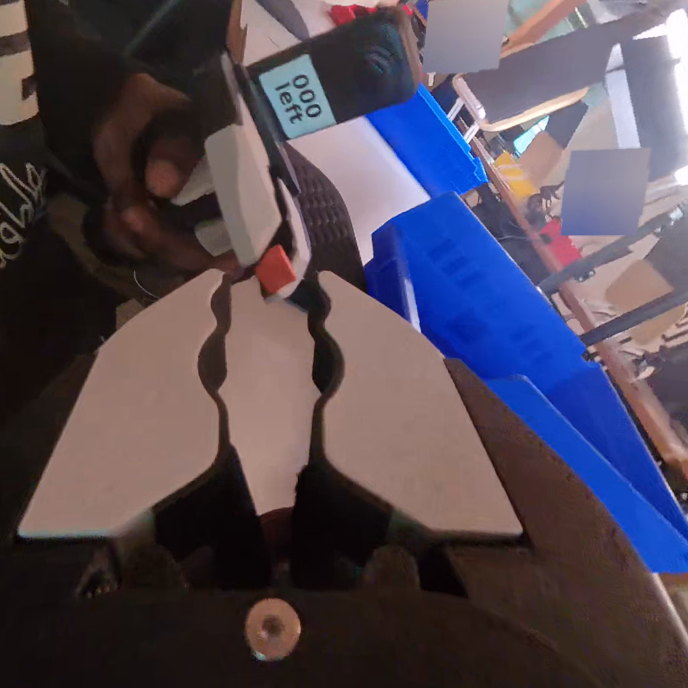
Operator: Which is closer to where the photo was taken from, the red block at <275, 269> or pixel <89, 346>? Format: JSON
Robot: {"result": "red block at <275, 269>"}
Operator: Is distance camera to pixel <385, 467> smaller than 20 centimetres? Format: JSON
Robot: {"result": true}
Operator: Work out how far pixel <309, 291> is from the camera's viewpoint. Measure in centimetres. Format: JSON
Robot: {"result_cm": 31.7}
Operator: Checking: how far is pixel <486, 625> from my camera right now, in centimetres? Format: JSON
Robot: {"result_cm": 5.6}
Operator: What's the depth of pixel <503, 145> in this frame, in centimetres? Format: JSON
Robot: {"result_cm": 451.1}
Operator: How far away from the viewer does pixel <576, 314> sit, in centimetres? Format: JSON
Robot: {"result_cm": 213.9}
